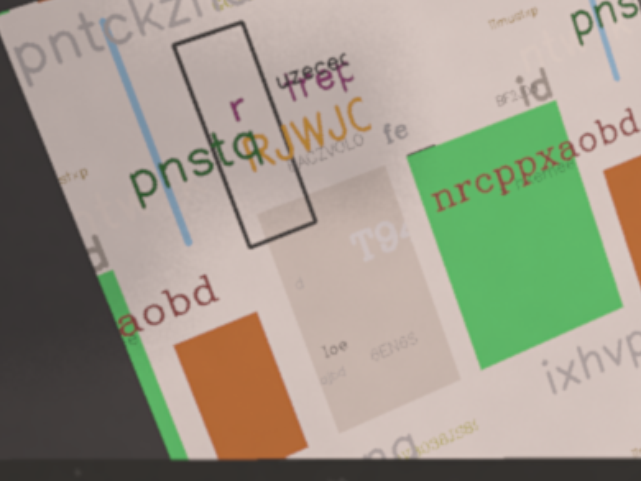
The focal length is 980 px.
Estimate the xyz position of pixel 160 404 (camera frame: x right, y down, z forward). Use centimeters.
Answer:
(-2.8, 2.9, 17.2)

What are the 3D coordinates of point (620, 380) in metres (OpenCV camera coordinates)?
(0.060, 0.028, 0.194)

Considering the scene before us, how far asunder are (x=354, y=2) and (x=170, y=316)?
6.6 cm

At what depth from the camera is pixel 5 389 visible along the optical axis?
0.166m

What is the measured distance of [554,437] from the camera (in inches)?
7.51

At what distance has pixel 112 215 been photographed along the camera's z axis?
16.9cm

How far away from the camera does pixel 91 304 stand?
16.9cm

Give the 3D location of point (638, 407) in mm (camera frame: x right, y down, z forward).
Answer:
(64, 34, 195)

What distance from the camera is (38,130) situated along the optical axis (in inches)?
6.53

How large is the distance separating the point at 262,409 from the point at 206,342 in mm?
16

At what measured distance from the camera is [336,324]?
7.06 inches

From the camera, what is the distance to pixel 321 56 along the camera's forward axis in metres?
0.177

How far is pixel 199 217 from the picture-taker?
0.173 m

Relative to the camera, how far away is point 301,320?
0.583 feet
